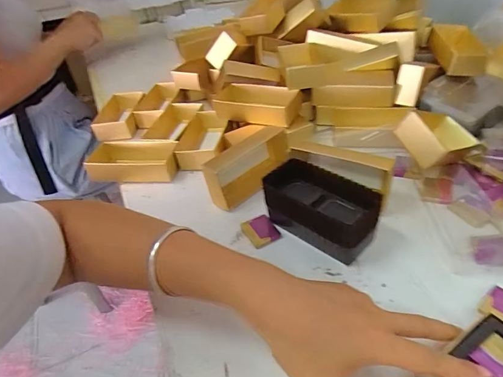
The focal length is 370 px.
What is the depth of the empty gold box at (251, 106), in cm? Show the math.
Edges: (212, 98), (300, 109)
Physical span: about 12.7 cm
Apparent span = sqrt((300 - 212)^2 + (109 - 98)^2) = 89 px
Depth = focal length * physical span / apparent span = 370 * 12.7 / 89 = 52.8 cm
